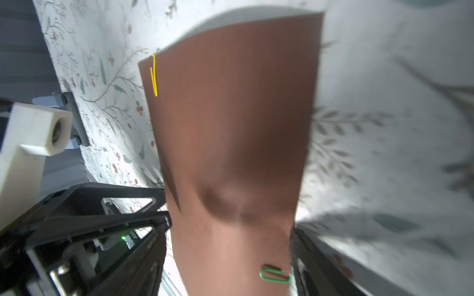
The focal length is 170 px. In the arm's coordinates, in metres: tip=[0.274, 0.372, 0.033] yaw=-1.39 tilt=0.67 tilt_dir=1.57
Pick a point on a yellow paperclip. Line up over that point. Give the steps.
Yellow paperclip: at (152, 69)
Where the gripper would land: (248, 219)
Offset right in the image ≈ -0.096 m
Offset up in the image ≈ 0.088 m
Image right, in the arm's axes = (cos(yaw), sin(yaw)) = (cos(-1.39), sin(-1.39)) = (0.180, -0.984)
Image up, in the arm's axes = (-sin(yaw), cos(yaw)) = (0.984, 0.180)
Move = offset right · image right + offset up · image up = -0.096 · (0.180, -0.984) + 0.088 · (0.984, 0.180) = (0.069, 0.110) m
Goal = tip + move = (0.274, 0.372) + (0.069, 0.110) = (0.343, 0.482) m
Length of the move = √(0.069² + 0.110²) = 0.130 m
Lined up to begin with (within 0.02 m)? 0.130 ≥ 0.02, so no
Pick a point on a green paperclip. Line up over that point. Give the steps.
Green paperclip: at (272, 270)
Where the gripper would land: (248, 219)
Offset right in the image ≈ 0.019 m
Offset up in the image ≈ -0.032 m
Image right, in the arm's axes = (cos(yaw), sin(yaw)) = (cos(-1.39), sin(-1.39)) = (0.180, -0.984)
Image up, in the arm's axes = (-sin(yaw), cos(yaw)) = (0.984, 0.180)
Move = offset right · image right + offset up · image up = 0.019 · (0.180, -0.984) + (-0.032) · (0.984, 0.180) = (-0.028, -0.024) m
Goal = tip + move = (0.274, 0.372) + (-0.028, -0.024) = (0.246, 0.348) m
Length of the move = √((-0.028)² + (-0.024)²) = 0.037 m
Lined up to begin with (within 0.02 m)? 0.037 ≥ 0.02, so no
